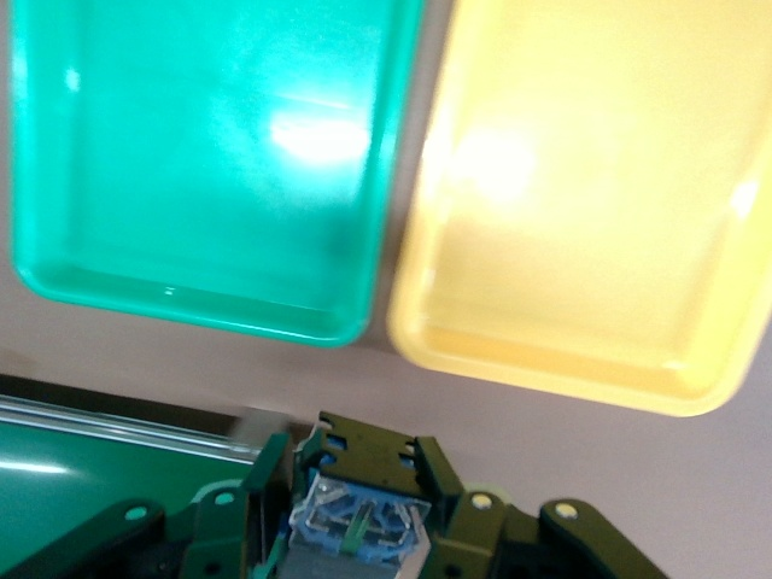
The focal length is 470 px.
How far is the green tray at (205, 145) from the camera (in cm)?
31.7
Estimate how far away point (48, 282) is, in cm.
33.3
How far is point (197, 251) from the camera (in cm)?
34.9
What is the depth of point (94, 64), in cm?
31.8
